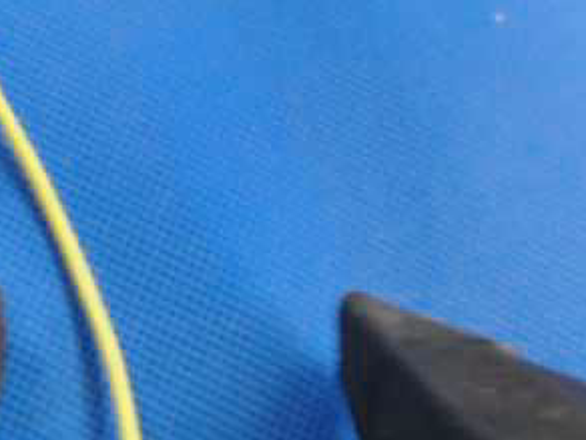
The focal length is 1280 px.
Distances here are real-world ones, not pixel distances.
**distance the point at (460, 115) and the point at (322, 342)
Round it.**
4 cm.

**The point at (296, 412) is how far from the camera? Round it.**
15 cm.

**What's the distance to the point at (219, 278) from the camera position? Round it.**
16 cm.

**What's the range from the camera to the point at (205, 238)? Round it.**
16 cm.

